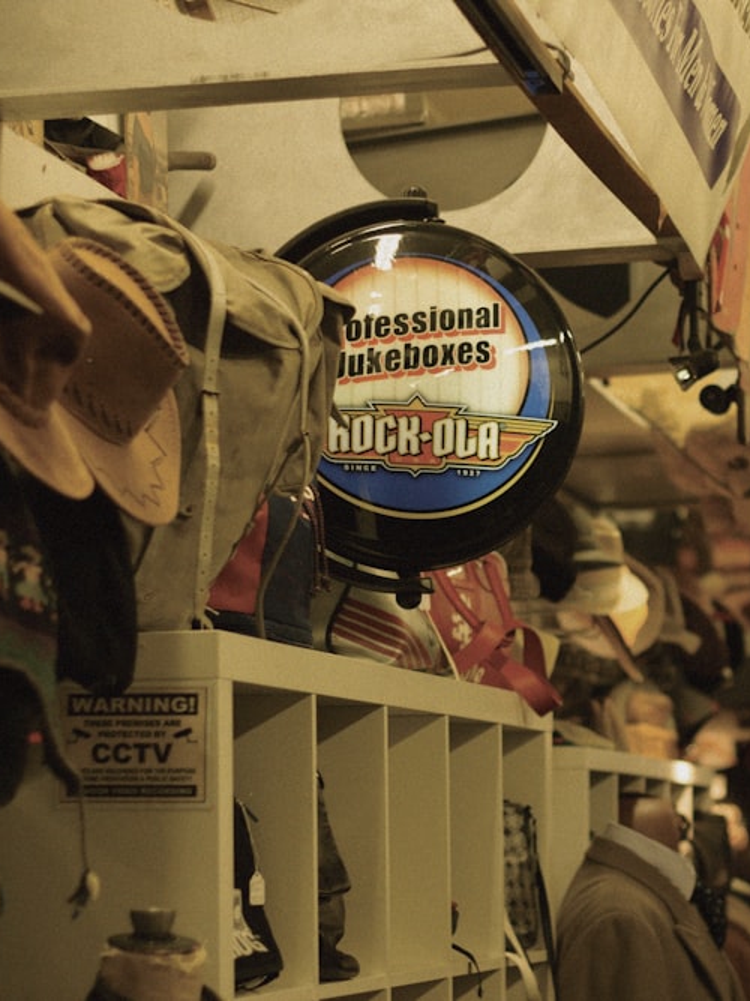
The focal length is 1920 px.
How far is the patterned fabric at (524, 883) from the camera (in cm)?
435.5
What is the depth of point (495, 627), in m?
4.184
